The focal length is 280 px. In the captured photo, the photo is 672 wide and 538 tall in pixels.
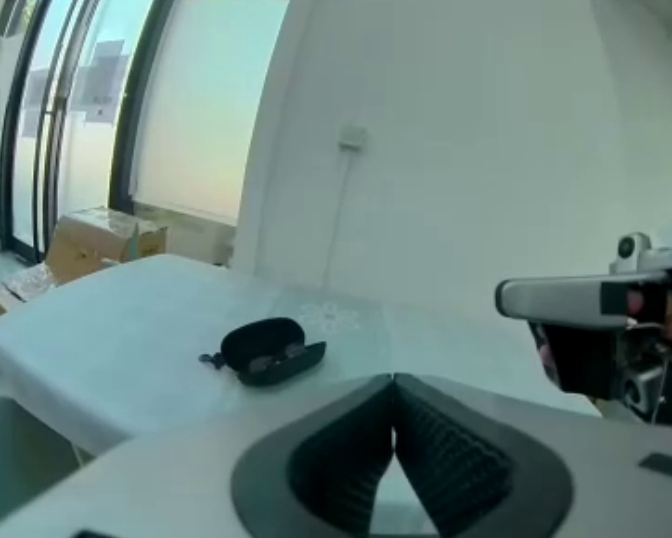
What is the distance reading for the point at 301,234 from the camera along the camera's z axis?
1086 millimetres

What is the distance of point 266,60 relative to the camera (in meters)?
1.230

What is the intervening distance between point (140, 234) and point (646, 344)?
1516 mm

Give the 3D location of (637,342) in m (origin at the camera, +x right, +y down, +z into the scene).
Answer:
(0.204, 0.059, 0.125)

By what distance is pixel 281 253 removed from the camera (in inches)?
44.05

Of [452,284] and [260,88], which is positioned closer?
[452,284]

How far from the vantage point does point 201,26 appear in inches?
48.27

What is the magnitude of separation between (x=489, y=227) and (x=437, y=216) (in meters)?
0.214

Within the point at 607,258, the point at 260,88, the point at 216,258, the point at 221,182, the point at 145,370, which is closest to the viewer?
the point at 145,370

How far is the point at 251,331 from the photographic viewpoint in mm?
498

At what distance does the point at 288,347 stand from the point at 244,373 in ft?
0.366

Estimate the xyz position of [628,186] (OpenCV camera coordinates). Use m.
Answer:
(1.299, -0.352, 0.805)

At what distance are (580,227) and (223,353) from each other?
130.9cm

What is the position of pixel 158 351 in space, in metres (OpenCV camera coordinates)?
(-0.307, 0.144, 0.458)

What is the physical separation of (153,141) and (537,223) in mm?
2037

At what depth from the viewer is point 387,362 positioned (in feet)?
1.788

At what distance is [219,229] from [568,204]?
1.868 meters

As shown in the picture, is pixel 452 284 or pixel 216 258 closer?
pixel 452 284

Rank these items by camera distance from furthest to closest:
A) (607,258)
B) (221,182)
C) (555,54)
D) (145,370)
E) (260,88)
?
(221,182), (260,88), (607,258), (555,54), (145,370)

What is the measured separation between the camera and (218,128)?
138.1 cm

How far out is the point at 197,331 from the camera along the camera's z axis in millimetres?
541

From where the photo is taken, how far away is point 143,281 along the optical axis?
684mm
